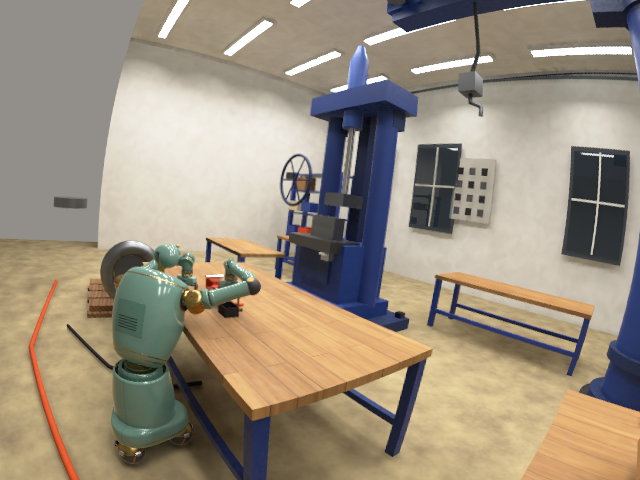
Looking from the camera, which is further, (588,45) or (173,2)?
(173,2)

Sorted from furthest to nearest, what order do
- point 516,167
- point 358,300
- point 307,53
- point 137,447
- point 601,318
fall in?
point 307,53 > point 516,167 > point 601,318 > point 358,300 > point 137,447

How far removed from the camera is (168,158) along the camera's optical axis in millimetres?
7043

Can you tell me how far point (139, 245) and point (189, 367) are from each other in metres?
1.406

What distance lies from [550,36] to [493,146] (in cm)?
278.9

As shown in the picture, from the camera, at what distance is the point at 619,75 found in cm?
383.5

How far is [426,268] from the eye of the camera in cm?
758.3

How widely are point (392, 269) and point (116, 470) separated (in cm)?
780.9

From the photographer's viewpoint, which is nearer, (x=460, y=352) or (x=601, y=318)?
(x=460, y=352)

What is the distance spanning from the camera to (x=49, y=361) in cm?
192.2

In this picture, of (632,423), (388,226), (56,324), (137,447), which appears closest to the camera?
(632,423)

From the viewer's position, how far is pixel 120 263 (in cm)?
300.6

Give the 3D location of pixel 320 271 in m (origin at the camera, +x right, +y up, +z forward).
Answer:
(0.006, -0.383, 3.968)

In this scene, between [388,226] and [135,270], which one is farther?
[388,226]

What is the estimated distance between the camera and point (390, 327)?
393.4 centimetres

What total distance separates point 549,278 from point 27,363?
769.3cm

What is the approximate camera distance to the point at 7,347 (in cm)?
183.3

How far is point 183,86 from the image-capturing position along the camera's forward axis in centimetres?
689.7

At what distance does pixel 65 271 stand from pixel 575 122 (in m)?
9.660

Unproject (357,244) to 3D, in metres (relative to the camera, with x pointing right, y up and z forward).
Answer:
(0.453, -0.054, 3.933)

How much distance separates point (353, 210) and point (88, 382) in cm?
367.9

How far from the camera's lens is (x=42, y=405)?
4.668 ft

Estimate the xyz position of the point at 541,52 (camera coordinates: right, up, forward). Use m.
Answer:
(4.075, 3.449, 4.345)
